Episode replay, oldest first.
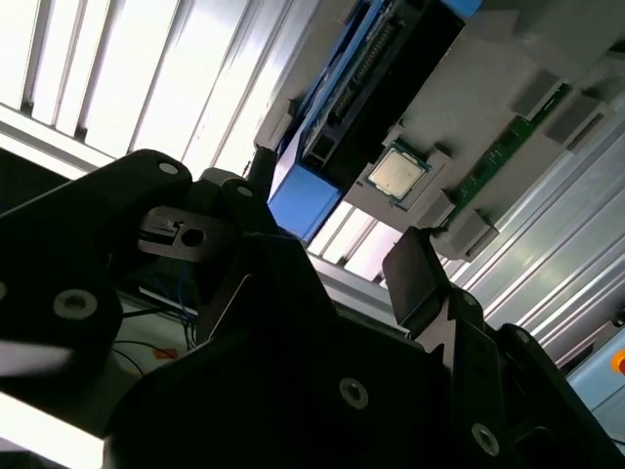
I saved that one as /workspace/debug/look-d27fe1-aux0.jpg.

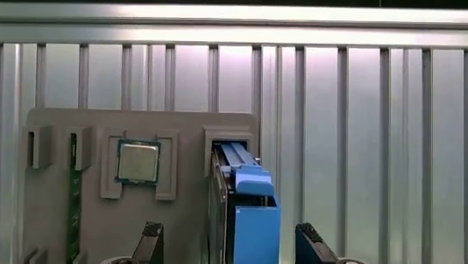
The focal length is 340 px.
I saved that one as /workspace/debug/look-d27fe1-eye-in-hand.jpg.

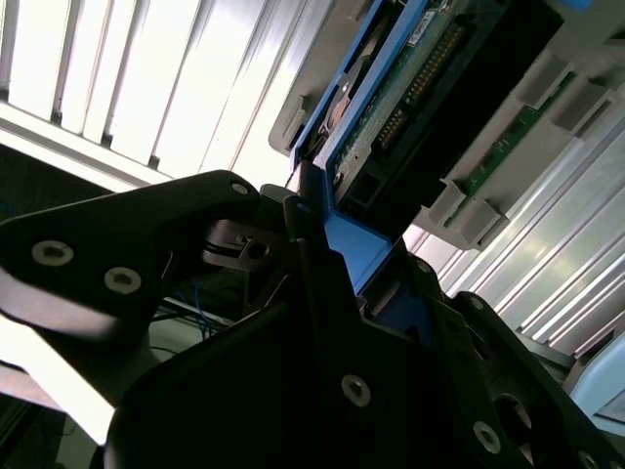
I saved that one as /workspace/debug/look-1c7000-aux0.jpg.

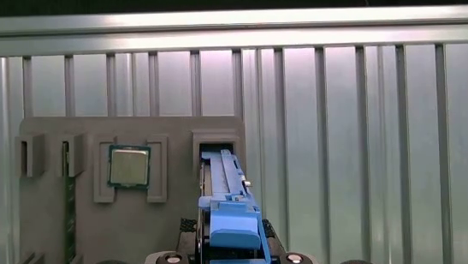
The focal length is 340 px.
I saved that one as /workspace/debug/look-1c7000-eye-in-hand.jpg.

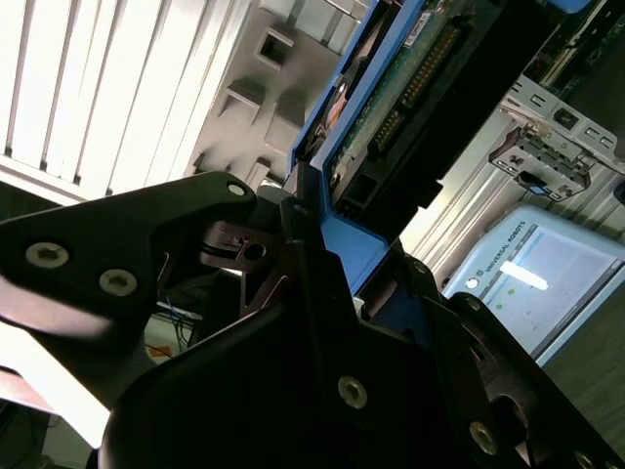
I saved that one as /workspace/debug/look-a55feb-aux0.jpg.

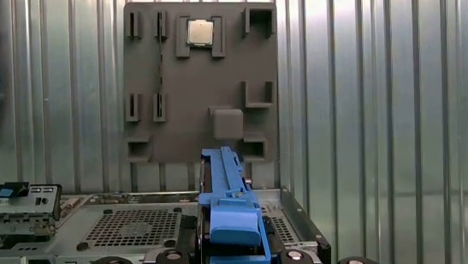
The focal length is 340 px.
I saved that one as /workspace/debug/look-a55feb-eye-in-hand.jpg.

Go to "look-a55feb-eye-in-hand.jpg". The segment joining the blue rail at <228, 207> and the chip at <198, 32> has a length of 13.2 inches.
